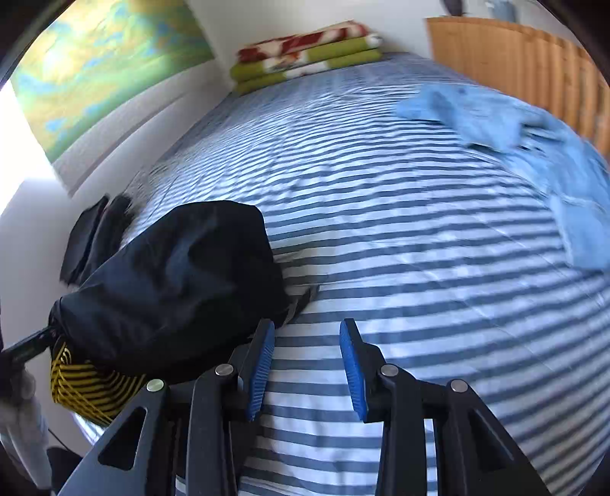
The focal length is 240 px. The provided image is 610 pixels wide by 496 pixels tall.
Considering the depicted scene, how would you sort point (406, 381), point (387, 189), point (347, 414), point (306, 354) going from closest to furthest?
point (406, 381) → point (347, 414) → point (306, 354) → point (387, 189)

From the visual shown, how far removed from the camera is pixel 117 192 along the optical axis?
26.42 inches

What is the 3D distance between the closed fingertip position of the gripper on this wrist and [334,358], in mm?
67

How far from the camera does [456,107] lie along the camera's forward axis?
29.5cm

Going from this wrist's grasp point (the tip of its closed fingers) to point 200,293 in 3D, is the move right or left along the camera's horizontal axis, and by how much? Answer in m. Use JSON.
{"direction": "left", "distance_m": 0.076}

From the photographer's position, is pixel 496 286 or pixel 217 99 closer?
pixel 496 286

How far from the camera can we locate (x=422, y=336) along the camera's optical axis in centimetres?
16.3

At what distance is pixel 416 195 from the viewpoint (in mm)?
243

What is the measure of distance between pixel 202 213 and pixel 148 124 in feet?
3.314

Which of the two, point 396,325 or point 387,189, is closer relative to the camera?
point 396,325

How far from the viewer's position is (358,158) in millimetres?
316

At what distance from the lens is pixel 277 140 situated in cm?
44.4

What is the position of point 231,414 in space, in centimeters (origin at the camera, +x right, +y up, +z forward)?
(-2.4, -4.8, 6.2)

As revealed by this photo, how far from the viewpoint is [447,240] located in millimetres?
200

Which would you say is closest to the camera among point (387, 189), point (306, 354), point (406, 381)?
point (406, 381)

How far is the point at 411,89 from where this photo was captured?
446mm

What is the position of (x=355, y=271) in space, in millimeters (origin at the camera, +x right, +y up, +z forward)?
(47, -7, 218)

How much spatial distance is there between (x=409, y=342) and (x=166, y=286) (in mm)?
192

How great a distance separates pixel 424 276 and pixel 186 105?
4.372 feet

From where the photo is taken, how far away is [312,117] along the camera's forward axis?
0.470 m

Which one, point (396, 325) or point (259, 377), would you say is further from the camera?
point (396, 325)

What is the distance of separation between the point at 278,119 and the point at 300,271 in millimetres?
499

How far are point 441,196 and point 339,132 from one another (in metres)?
0.240

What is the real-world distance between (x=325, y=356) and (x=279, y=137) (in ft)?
1.449

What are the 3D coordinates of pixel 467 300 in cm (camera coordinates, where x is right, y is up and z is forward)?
(13.6, -3.1, 16.3)

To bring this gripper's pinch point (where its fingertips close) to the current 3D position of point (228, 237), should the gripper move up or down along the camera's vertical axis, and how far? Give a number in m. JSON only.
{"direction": "up", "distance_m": 0.057}

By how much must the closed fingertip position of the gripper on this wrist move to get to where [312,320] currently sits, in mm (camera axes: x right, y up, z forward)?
(5, -13, 75)
